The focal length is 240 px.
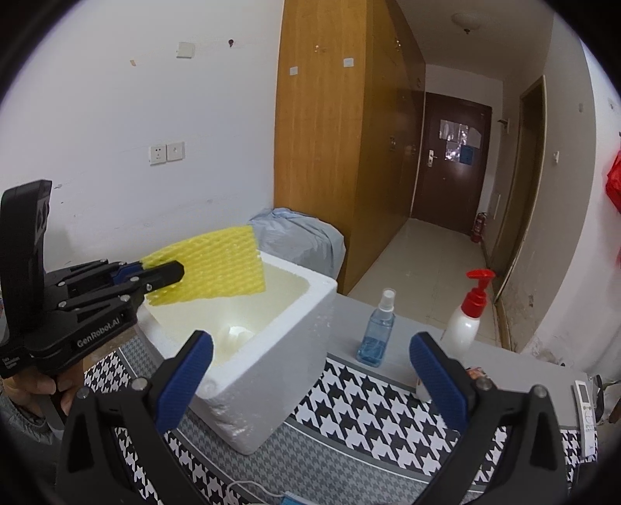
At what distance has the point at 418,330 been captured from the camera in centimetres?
40.0

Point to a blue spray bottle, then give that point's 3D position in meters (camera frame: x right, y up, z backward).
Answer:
(378, 330), at (0.091, -0.089, -0.304)

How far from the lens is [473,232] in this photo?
285.3 cm

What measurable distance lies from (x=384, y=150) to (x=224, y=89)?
113.5 cm

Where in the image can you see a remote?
(586,411)

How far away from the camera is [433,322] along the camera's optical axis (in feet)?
4.860

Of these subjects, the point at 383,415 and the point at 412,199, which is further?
the point at 412,199

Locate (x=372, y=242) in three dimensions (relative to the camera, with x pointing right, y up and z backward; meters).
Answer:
(0.506, 0.177, -1.907)

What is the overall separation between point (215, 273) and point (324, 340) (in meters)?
0.147

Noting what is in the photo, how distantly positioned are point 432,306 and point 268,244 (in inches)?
51.18

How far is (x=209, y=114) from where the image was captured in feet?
3.077

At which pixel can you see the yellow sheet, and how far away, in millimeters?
(221, 263), 200 millimeters

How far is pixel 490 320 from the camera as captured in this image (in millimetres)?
1455

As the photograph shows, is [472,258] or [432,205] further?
[432,205]

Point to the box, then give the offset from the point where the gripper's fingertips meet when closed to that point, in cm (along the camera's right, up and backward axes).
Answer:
(272, 368), offset (-3.2, -4.7, -4.8)

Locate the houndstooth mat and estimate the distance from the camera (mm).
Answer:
(368, 419), 255 mm

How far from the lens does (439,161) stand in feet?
9.484

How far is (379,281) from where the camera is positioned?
190.2 centimetres

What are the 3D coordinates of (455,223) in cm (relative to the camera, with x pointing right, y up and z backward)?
(220.5, 63.2, -312.1)

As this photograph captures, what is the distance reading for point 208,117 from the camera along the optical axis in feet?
3.082

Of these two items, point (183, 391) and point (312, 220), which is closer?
point (183, 391)

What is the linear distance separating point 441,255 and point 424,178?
1.410 m
